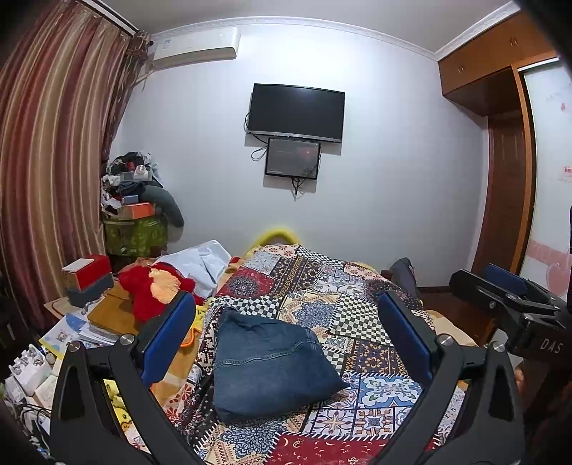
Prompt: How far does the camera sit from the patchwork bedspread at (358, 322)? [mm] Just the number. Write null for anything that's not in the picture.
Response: 579

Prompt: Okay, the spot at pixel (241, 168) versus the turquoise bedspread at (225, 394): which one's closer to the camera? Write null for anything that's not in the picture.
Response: null

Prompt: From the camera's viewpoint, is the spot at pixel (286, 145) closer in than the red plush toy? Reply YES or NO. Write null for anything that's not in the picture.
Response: NO

